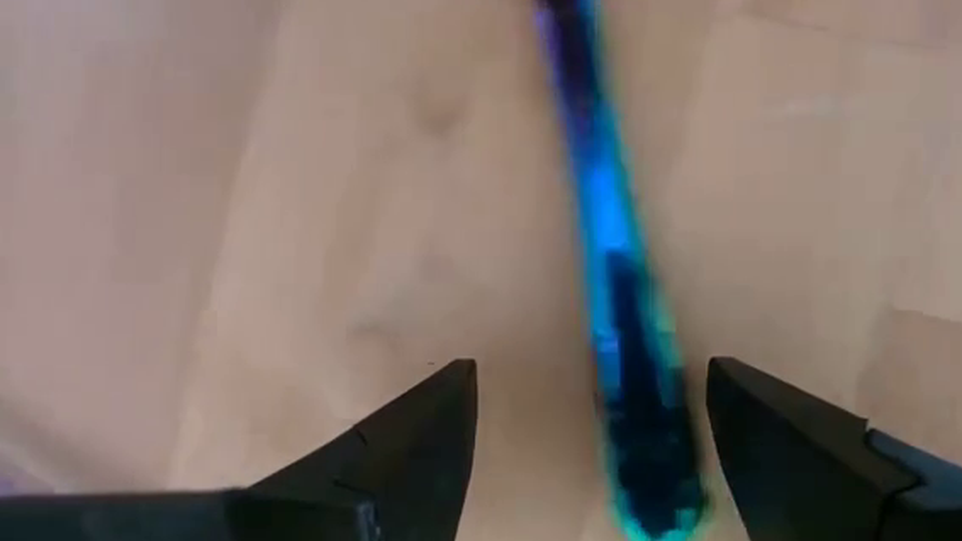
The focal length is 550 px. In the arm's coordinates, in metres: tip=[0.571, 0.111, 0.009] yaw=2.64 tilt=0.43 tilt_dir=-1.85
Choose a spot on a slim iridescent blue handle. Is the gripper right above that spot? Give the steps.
Slim iridescent blue handle: at (650, 445)
Going straight down, the gripper lands at: (599, 387)
Error right in the picture: about 0.011 m
Error up in the picture: about -0.012 m
Picture right, in the arm's axes = (cos(yaw), sin(yaw)) = (cos(2.64), sin(2.64)) = (-0.877, 0.481)
Picture up, in the arm's axes = (-sin(yaw), cos(yaw)) = (-0.481, -0.877)
Move = error right * picture right + error up * picture up = 0.011 * (-0.877, 0.481) + (-0.012) * (-0.481, -0.877) = (-0.004, 0.016) m
Target = tip + move = (0.571, 0.111) + (-0.004, 0.016) = (0.567, 0.127) m
Distance to move = sqrt((-0.004)^2 + 0.016^2) = 0.016 m
Lined up (within 0.02 m)? 0.016 < 0.02, so yes
